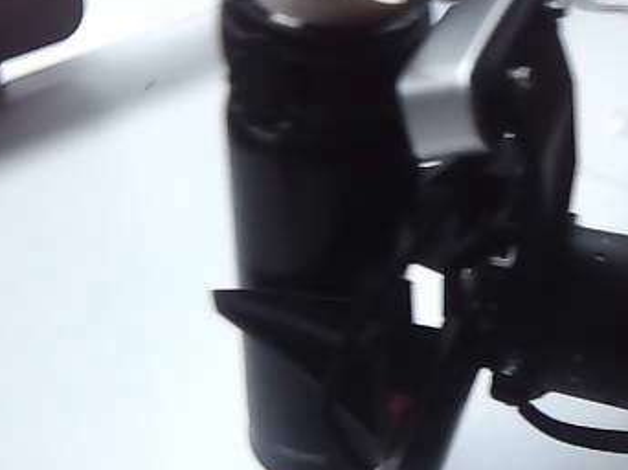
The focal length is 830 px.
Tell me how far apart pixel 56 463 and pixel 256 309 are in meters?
0.18

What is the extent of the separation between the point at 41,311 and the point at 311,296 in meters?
0.27

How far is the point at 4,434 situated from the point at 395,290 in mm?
249

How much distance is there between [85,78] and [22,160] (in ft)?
0.48

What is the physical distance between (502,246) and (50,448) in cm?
26.5

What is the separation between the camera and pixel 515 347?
9.51 inches

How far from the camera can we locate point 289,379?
1.022ft

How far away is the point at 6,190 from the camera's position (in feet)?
1.99

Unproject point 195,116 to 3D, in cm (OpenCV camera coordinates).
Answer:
(-9.5, -9.5, 70.2)

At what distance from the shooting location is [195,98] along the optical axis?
2.391 feet

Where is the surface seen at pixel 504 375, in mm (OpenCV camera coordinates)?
(57, 42, 246)

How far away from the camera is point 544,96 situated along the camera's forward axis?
0.22 m

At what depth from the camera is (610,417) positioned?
409 millimetres

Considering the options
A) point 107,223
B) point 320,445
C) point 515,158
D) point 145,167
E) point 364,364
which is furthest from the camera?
point 145,167

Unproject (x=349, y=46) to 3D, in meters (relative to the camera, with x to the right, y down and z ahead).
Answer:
(0.010, -0.051, 0.233)

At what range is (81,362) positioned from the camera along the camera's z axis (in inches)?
17.91

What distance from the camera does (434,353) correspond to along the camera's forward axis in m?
0.26

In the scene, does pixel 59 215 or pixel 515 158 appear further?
pixel 59 215

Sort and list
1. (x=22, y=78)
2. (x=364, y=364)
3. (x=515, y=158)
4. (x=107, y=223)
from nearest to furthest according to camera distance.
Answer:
1. (x=515, y=158)
2. (x=364, y=364)
3. (x=107, y=223)
4. (x=22, y=78)

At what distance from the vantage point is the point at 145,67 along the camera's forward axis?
785mm

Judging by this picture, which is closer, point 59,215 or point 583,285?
point 583,285
